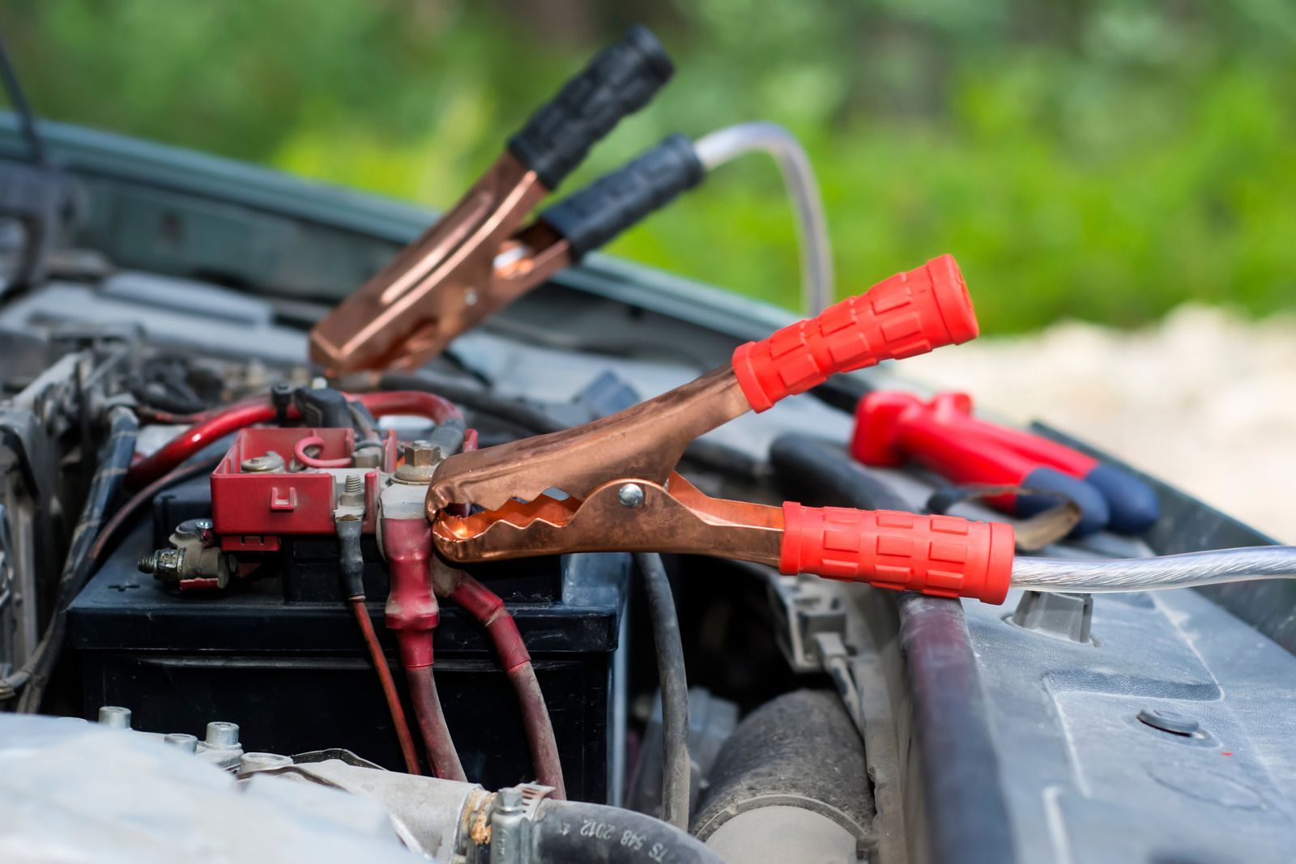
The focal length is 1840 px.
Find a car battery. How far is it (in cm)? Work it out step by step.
Pixel: (326, 665)
Opposite edges: (69, 626), (609, 676)
Size in pixels = √((609 − 69)² + (676 − 626)²) = 542 px
Physical size ≈ 16.4 cm
Distance from the camera = focal length × physical size ÷ size in pixels = 1840 × 16.4 ÷ 542 = 55.7 cm
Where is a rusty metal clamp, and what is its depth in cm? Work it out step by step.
Pixel: (690, 520)
Opposite edges: (431, 514), (975, 333)
Size in pixels = √((975 − 431)² + (514 − 333)²) = 573 px
Physical size ≈ 16.5 cm
Distance from the camera = focal length × physical size ÷ size in pixels = 1840 × 16.5 ÷ 573 = 53.0 cm
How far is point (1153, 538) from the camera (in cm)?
72.7
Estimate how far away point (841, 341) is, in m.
0.515
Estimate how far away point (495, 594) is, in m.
0.547
